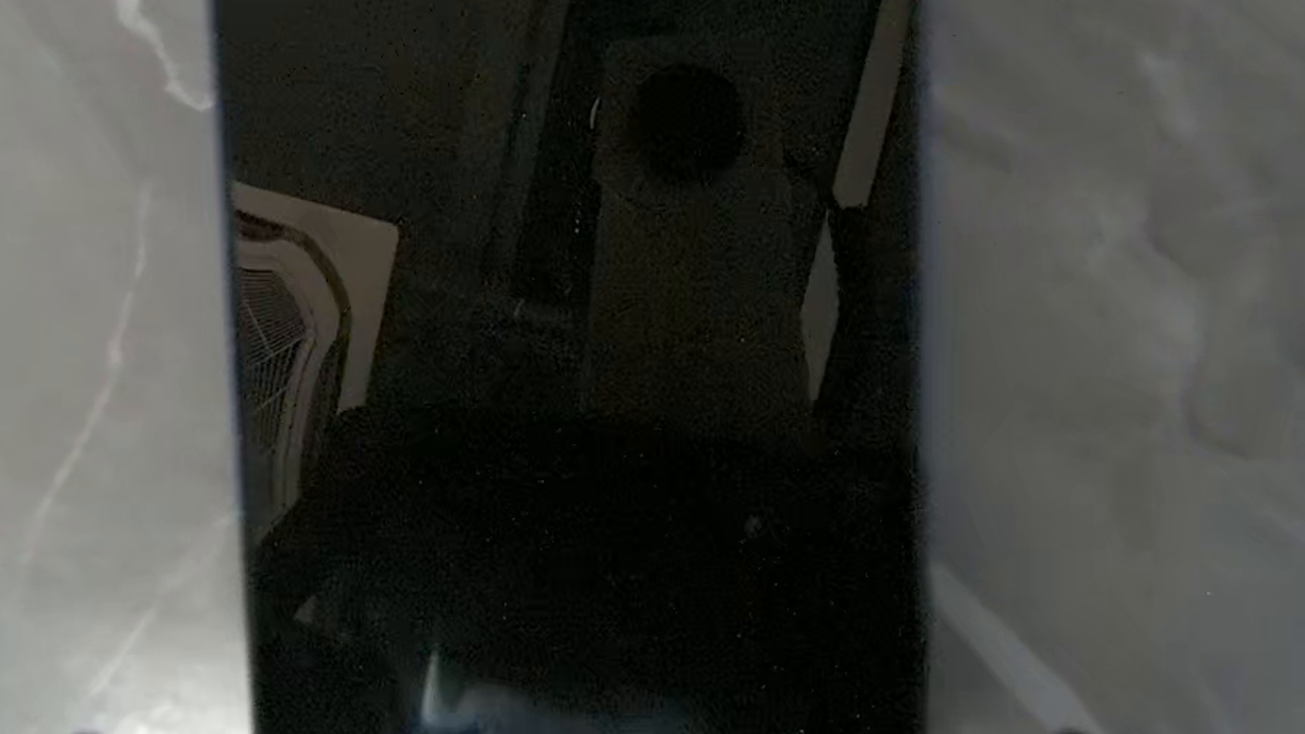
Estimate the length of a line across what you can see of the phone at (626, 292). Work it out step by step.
Physical size ≈ 7.8 cm
Endpoints: (231, 314), (914, 277)
Size in the image = √((914 − 231)² + (314 − 277)²) = 684 px
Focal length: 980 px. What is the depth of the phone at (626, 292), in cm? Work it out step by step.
Distance = focal length × physical size ÷ size in the image = 980 × 7.8 ÷ 684 = 11.2 cm
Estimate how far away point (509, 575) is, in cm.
11.2
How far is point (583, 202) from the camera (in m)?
0.110
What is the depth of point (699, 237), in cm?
10.9
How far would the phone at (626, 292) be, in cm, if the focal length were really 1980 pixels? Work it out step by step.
Distance = focal length × physical size ÷ size in the image = 1980 × 7.8 ÷ 684 = 22.6 cm
